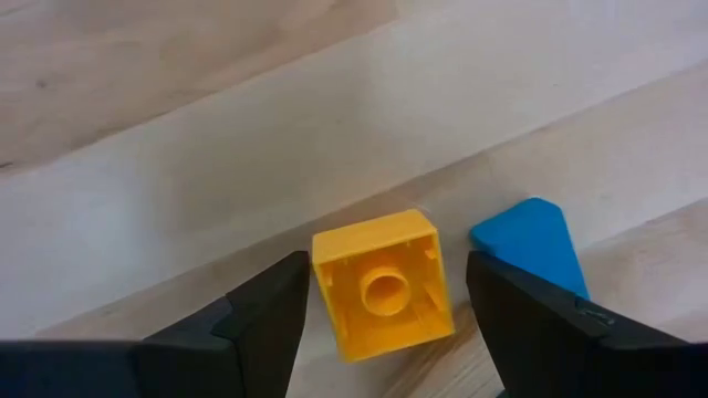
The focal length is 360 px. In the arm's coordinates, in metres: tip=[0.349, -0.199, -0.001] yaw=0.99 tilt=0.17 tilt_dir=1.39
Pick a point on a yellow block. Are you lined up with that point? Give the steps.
Yellow block: at (377, 260)
Going straight down, the gripper lands at: (390, 265)
Error right in the picture ≈ -0.006 m
Error up in the picture ≈ 0.008 m
Picture right, in the arm's axes = (cos(yaw), sin(yaw)) = (cos(0.99), sin(0.99)) = (0.549, 0.836)
Picture up, in the arm's axes = (-sin(yaw), cos(yaw)) = (-0.836, 0.549)
Move = error right × picture right + error up × picture up = -0.006 × (0.549, 0.836) + 0.008 × (-0.836, 0.549) = (-0.010, -0.001) m
Target = tip + move = (0.349, -0.199) + (-0.010, -0.001) = (0.339, -0.200) m
Distance to move = √((-0.010)² + (-0.001)²) = 0.010 m
Lined up (within 0.02 m)? 0.010 < 0.02, so yes
